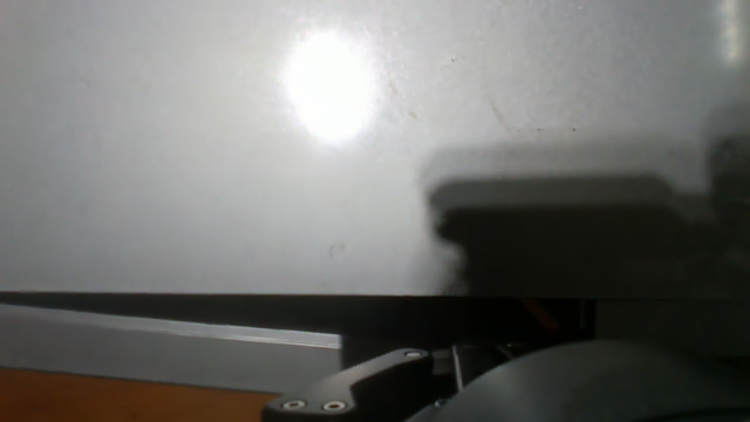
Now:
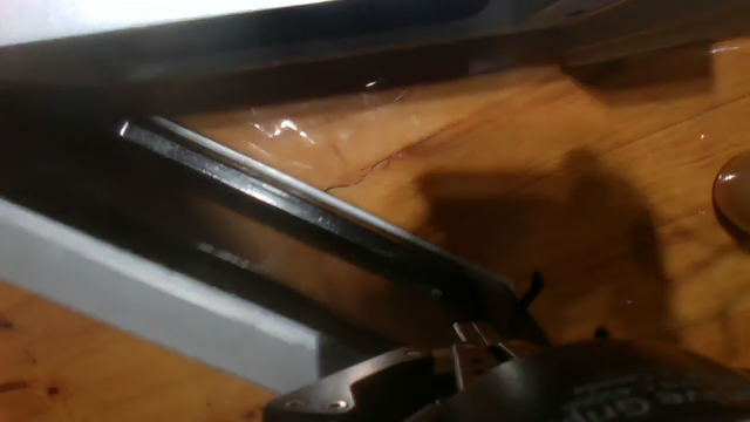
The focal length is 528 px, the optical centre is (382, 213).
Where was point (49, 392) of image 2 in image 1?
out of view
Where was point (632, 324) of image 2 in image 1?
out of view
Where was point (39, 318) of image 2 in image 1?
out of view
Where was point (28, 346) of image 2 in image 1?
out of view
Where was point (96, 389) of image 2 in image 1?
out of view
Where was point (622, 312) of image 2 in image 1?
out of view
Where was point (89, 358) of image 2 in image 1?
out of view
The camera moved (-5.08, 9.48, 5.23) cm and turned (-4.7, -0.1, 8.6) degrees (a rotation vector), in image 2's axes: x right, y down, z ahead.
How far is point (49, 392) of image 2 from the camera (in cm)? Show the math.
In image 1: out of view, so can't triangulate
Depth by eye ≈ 48.8 cm
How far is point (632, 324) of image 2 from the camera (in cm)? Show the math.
In image 1: out of view, so can't triangulate
Depth by eye ≈ 48.4 cm
